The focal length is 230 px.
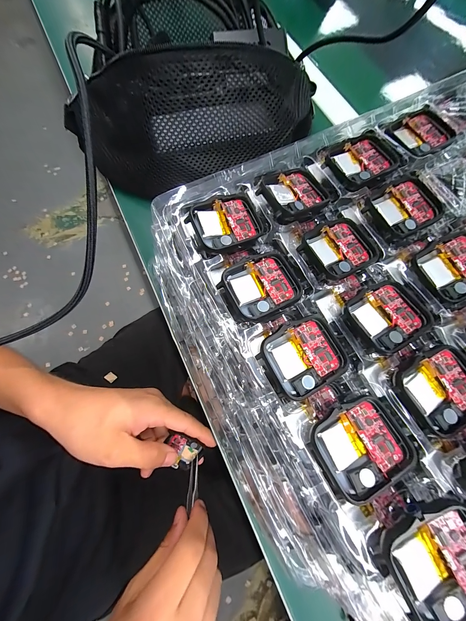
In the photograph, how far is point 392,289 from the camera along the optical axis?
14.4cm

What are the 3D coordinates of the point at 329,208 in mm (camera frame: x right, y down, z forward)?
(68, -72, 164)

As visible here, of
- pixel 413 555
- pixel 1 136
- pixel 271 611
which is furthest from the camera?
pixel 1 136

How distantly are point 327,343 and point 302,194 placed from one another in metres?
0.104

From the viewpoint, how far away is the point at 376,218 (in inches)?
6.22

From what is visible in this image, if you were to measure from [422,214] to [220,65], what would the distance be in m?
0.202

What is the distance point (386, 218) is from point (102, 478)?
0.412 m

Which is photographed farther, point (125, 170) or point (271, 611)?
point (271, 611)

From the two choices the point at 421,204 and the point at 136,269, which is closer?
the point at 421,204

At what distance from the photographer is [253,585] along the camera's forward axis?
740mm

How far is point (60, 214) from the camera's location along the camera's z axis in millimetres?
1025

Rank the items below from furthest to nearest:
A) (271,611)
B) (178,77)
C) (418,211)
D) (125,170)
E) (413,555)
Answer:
1. (271,611)
2. (125,170)
3. (178,77)
4. (418,211)
5. (413,555)

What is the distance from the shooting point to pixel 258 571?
74.8cm

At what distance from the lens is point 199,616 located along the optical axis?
6.29 inches

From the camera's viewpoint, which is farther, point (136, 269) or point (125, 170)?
point (136, 269)

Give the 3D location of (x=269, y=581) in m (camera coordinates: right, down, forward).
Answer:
(0.116, 0.863, 0.740)

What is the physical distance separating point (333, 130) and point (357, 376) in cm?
18.8

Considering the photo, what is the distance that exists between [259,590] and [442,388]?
1.041 m

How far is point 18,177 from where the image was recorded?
3.696 feet

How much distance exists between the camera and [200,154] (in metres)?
0.235

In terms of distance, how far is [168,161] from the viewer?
23.3 cm

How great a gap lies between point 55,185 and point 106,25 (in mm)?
1190

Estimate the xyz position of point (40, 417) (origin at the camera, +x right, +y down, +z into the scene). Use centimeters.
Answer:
(-17.2, 9.6, 20.7)
